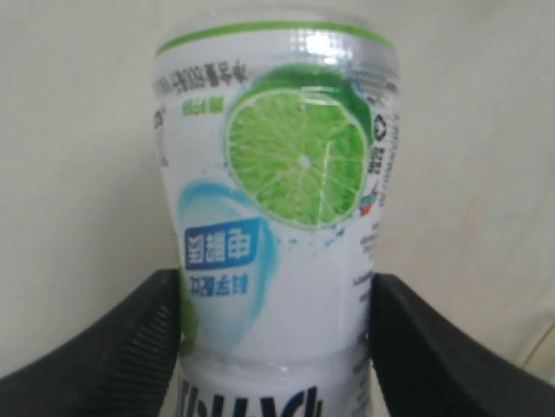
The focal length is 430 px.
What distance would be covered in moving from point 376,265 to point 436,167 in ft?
0.147

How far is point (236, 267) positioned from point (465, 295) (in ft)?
0.371

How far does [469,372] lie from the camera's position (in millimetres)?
72

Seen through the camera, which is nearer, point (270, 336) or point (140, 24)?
point (270, 336)

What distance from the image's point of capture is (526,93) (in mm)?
162

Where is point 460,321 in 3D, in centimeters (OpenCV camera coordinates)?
(7.1, 5.1, 16.6)

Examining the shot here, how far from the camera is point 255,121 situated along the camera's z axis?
0.281 ft

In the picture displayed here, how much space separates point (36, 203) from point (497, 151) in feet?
0.616

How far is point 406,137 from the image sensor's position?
0.167 metres

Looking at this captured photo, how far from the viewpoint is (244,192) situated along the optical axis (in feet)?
0.289

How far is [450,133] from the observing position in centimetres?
16.5

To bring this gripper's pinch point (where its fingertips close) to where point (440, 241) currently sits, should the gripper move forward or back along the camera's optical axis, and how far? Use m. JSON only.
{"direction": "forward", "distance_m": 0.047}

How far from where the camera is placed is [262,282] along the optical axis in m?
0.090

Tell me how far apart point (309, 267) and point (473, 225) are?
101 mm

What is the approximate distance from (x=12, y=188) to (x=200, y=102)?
0.138m

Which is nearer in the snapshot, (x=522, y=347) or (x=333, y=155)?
(x=333, y=155)

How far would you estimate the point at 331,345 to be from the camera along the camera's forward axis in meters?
0.095

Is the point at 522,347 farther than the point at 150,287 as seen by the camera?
Yes

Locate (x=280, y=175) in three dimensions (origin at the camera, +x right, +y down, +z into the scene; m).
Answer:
(0.001, -0.003, 0.087)

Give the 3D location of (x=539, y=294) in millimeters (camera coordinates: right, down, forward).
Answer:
(99, 40, 163)

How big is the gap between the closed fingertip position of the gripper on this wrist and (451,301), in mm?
81

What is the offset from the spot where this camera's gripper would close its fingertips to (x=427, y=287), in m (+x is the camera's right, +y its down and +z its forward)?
(0.057, 0.006, 0.047)

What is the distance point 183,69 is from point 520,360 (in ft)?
0.533

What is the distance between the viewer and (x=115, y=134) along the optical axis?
17.9 centimetres

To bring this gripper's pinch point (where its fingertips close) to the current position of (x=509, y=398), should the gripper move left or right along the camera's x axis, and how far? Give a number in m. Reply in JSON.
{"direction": "right", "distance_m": 0.033}
